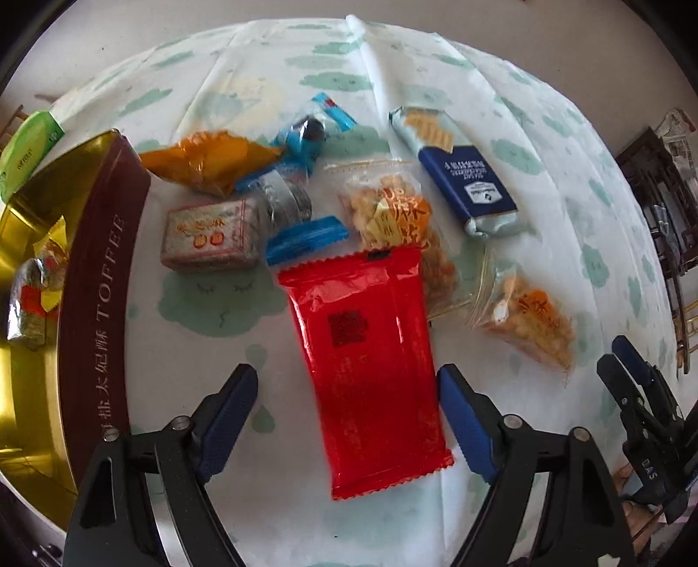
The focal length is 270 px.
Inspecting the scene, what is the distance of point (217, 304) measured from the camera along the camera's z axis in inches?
4.94

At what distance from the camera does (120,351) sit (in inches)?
4.13

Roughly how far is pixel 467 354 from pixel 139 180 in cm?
22.9

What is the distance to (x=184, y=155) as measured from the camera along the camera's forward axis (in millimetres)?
110

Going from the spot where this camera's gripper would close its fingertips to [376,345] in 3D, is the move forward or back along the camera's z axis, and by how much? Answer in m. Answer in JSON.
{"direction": "back", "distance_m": 0.025}

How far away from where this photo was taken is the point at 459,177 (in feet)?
0.490

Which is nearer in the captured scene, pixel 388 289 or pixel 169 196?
pixel 388 289

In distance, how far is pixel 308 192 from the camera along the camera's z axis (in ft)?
0.492

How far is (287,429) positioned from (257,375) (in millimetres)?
30

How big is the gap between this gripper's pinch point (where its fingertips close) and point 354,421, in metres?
0.033

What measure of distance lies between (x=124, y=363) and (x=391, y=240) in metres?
0.159

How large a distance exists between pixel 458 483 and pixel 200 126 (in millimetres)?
301

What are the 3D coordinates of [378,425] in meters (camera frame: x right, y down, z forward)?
(0.013, 0.054, 0.103)

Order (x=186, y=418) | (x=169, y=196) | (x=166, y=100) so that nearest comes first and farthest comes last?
(x=186, y=418) < (x=169, y=196) < (x=166, y=100)

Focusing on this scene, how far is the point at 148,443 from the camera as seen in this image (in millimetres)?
56

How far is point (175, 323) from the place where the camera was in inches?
4.70

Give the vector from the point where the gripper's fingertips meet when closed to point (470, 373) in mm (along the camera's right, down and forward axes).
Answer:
(68, 7, 2)

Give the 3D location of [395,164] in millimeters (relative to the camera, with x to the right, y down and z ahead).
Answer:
(29, -80, 148)

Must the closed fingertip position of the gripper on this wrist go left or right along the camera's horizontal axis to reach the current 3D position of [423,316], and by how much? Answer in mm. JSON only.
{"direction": "right", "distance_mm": 32}

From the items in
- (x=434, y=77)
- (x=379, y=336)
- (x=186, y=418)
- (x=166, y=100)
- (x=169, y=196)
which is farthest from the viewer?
(x=434, y=77)

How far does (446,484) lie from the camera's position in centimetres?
11.2

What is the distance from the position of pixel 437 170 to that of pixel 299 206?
0.091 metres

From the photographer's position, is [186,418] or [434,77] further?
[434,77]

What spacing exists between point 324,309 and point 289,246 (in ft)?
0.131

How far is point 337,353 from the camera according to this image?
0.341 ft

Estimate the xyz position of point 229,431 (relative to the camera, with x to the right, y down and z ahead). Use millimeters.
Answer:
(-41, 47, 79)

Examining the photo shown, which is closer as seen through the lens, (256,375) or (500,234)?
(256,375)
